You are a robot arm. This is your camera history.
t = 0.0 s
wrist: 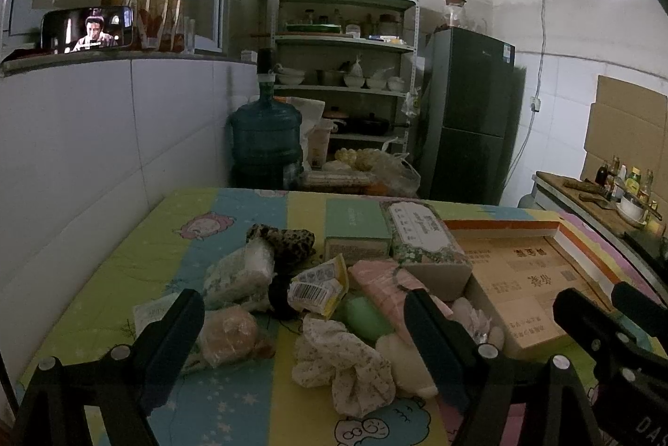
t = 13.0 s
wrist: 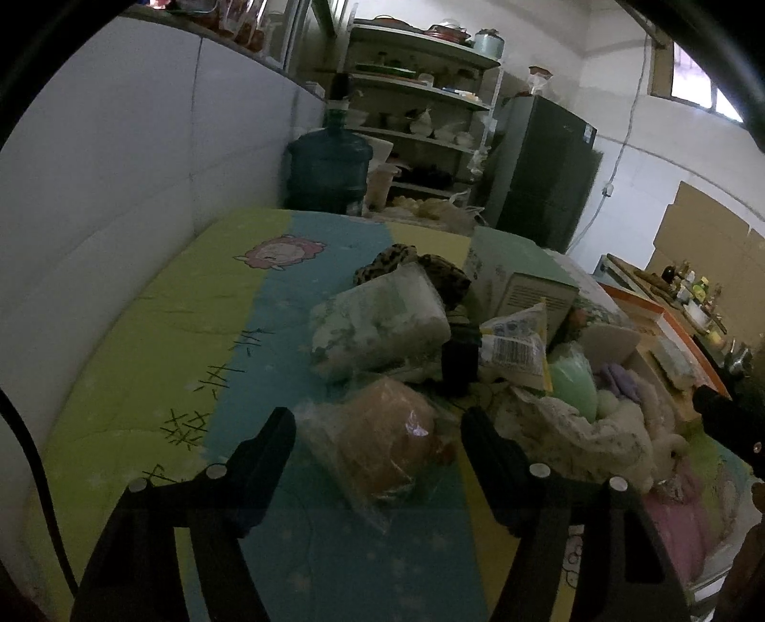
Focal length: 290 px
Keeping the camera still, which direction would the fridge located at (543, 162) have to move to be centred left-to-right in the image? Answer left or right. left
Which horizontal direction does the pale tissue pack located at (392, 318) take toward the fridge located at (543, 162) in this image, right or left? right
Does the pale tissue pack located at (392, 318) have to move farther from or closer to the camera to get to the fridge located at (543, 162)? farther
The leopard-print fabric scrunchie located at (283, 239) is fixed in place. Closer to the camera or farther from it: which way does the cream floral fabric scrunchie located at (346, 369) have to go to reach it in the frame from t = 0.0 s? farther
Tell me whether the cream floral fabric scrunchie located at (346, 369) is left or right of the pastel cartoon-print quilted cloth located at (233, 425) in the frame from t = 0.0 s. right
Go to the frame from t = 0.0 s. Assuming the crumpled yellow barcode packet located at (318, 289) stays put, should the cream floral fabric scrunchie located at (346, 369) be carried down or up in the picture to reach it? up
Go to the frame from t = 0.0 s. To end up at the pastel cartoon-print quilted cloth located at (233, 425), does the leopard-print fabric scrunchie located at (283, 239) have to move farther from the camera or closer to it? closer
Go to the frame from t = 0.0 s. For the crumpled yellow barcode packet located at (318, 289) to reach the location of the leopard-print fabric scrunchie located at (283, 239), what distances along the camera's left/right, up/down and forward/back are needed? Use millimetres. left 33 millimeters, up 37 millimeters and forward 47 millimeters
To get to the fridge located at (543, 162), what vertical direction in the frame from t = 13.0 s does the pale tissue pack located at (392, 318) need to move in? up
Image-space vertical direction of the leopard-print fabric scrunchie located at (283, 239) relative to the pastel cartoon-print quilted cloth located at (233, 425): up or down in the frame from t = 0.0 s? up
